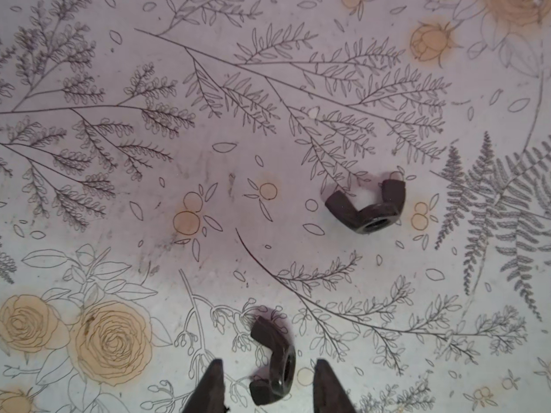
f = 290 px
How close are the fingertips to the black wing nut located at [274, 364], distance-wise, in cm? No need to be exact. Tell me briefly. Straight-line range from the fingertips to the black wing nut located at [274, 364]: 5 cm.
